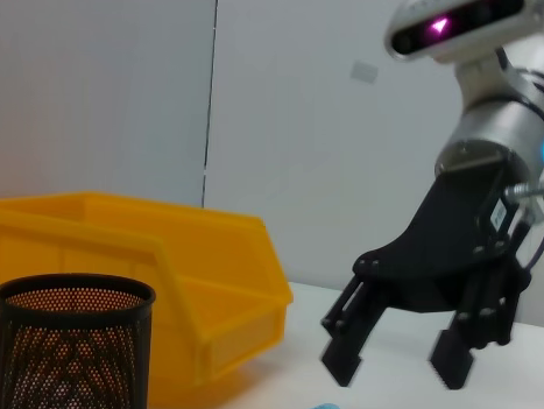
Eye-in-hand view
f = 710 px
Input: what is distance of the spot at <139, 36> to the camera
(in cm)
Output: 76 cm
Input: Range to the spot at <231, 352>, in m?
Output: 0.49 m
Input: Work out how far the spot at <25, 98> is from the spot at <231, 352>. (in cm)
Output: 30 cm
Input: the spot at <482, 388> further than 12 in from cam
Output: Yes
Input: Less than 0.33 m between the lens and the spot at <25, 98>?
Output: No
